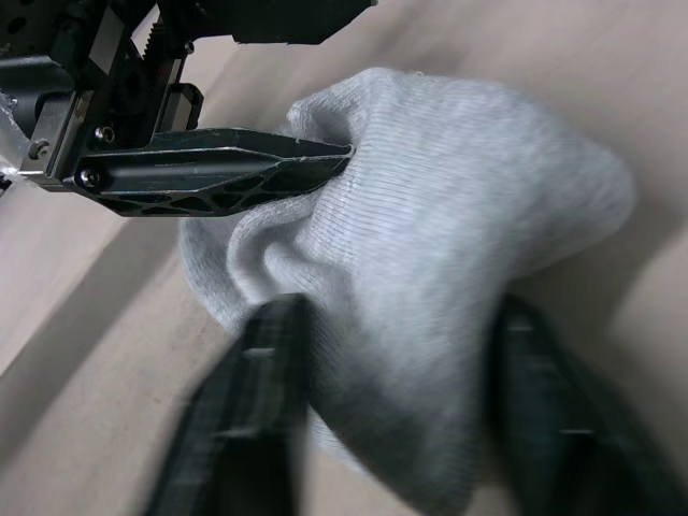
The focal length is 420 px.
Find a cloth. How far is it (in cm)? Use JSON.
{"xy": [469, 188], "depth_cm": 7.5}
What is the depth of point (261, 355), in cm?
7.1
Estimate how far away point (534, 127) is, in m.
0.075
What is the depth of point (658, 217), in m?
0.088
